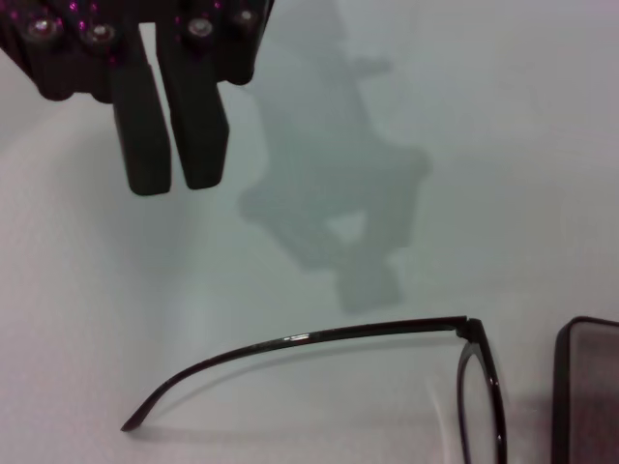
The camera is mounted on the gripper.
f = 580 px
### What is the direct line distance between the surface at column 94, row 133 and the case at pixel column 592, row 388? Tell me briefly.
It comes to 26.0 cm.

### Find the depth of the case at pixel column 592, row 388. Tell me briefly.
Looks like 24.2 cm.

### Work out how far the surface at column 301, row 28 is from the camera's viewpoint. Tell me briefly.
The camera is 32.7 cm from the surface at column 301, row 28.

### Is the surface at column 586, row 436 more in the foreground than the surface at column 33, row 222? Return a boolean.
true

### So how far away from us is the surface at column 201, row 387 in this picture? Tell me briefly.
Maybe 25.1 cm.

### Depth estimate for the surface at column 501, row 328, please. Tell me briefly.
Its depth is about 26.1 cm.

